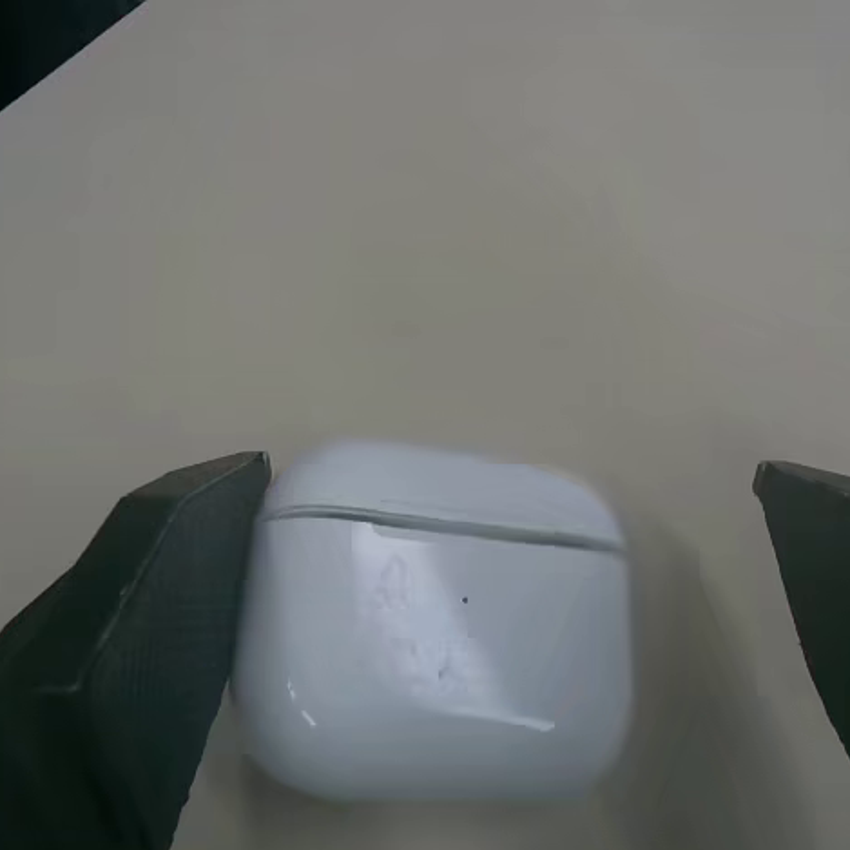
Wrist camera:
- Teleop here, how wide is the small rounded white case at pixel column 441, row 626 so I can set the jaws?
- 5 centimeters
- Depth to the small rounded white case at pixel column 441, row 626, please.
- 8 centimeters
